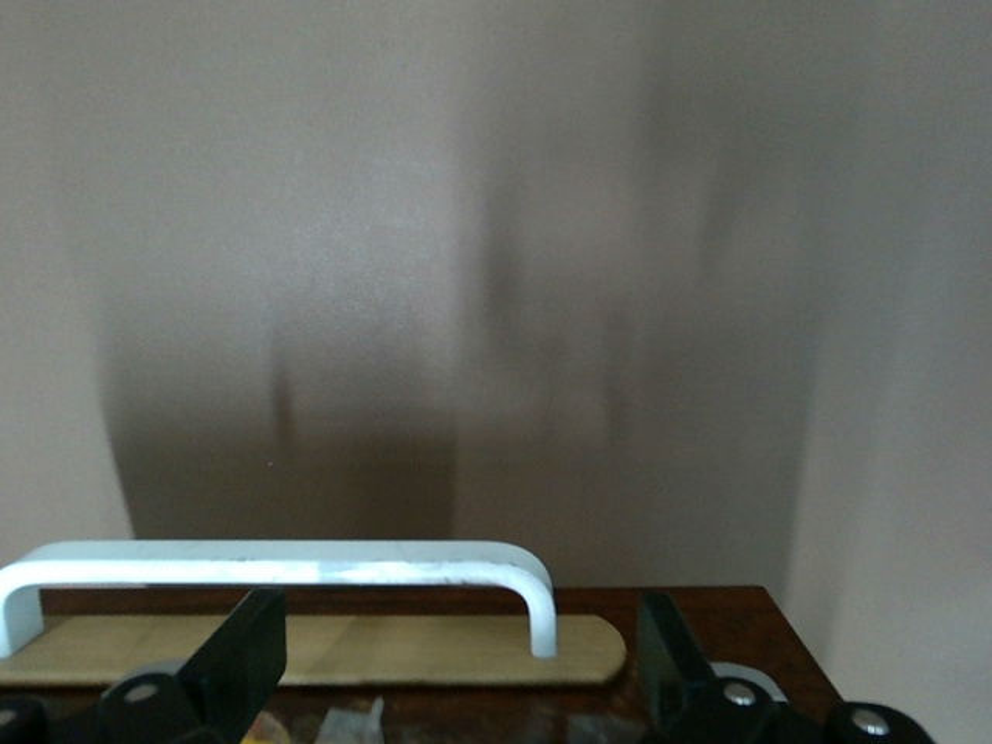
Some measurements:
How far do I need to slide sideways to line up with the white handle?
Answer:
Left 10.6 cm.
What advance is still needed to bring the fingertips level with the white handle?
Answer:
About 1.0 cm.
